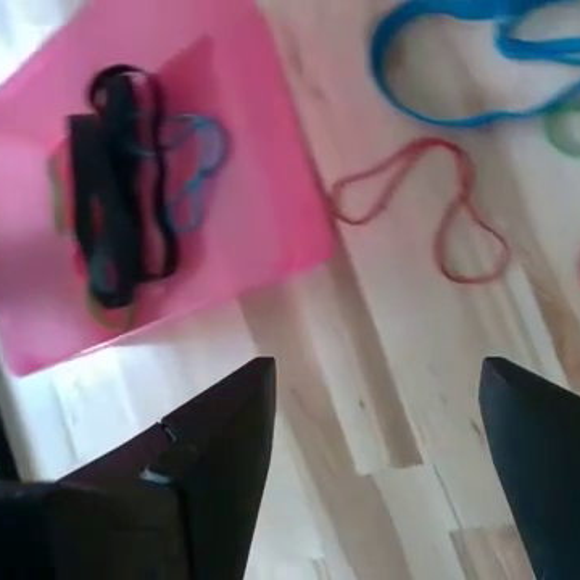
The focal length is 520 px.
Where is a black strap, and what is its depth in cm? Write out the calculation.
Position in the image: (110, 153)
Opposite edges: (109, 67), (132, 301)
Size in pixels = sqrt((132 - 109)**2 + (301 - 67)**2) = 235 px
True size ~ 15.7 cm
Depth = focal length * true size / size in pixels = 520 * 15.7 / 235 = 34.7 cm
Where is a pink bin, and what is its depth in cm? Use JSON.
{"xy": [200, 41], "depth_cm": 33.5}
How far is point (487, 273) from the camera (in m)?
0.265
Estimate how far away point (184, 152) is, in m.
0.350
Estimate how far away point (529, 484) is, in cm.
8.6
